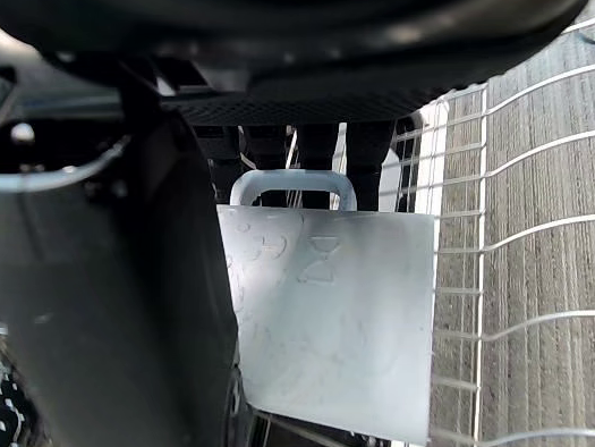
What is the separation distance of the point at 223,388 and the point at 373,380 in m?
0.038

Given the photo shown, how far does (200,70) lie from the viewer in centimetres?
5.5

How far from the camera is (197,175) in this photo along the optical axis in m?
0.065

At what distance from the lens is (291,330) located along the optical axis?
9.3cm

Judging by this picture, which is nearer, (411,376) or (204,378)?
(204,378)

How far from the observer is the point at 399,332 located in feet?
0.293

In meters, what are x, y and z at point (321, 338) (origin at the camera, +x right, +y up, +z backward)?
(0.006, -0.030, -0.091)

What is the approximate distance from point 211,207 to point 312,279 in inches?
1.60

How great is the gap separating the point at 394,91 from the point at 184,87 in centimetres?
3.8

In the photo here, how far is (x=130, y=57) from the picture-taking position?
49 millimetres

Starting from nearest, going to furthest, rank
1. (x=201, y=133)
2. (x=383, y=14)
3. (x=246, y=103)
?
1. (x=383, y=14)
2. (x=246, y=103)
3. (x=201, y=133)

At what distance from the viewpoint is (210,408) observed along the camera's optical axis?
0.067 meters

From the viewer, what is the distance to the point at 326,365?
8.9 centimetres

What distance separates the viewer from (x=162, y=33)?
46mm

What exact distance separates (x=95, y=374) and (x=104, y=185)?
0.028 metres

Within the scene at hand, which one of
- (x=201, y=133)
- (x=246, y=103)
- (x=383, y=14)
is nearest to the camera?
(x=383, y=14)

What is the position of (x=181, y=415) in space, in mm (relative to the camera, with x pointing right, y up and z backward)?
(-20, -33, -59)

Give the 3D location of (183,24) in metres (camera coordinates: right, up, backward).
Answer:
(-0.015, 0.027, -0.045)

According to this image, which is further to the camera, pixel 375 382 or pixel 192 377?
pixel 375 382

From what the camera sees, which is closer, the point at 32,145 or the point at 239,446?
the point at 32,145

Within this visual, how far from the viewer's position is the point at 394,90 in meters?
0.061
